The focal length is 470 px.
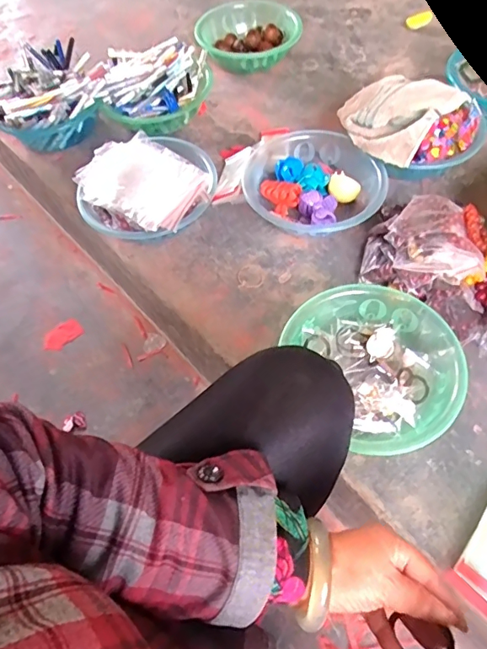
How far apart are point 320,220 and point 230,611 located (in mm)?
593

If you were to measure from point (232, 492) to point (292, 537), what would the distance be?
5.4 centimetres

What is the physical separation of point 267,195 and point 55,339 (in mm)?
513

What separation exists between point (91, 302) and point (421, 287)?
2.190 feet

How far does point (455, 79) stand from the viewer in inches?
35.35

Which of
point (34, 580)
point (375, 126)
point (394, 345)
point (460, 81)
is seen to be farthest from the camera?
point (460, 81)

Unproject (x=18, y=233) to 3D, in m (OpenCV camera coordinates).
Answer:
(-0.530, -0.213, 1.110)

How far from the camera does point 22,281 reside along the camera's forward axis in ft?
3.531

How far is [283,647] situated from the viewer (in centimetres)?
67.3

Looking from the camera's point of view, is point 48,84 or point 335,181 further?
point 48,84

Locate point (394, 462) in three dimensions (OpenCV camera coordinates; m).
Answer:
(0.198, 0.180, 0.618)

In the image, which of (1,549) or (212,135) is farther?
(212,135)

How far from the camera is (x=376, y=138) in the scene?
79.7 centimetres

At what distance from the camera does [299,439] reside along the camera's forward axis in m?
0.390

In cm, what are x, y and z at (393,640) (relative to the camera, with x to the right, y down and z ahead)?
(11.3, 23.8, 35.6)

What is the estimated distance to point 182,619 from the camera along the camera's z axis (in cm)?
32.7

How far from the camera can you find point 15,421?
29.7cm

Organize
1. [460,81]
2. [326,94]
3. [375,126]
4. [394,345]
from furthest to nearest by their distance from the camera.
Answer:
[326,94], [460,81], [375,126], [394,345]

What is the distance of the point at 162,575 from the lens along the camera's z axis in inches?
12.08

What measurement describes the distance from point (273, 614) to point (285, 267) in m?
0.531

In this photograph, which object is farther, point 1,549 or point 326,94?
point 326,94

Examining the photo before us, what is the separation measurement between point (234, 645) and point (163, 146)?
0.723 metres

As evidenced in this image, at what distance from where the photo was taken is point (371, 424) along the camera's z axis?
627mm
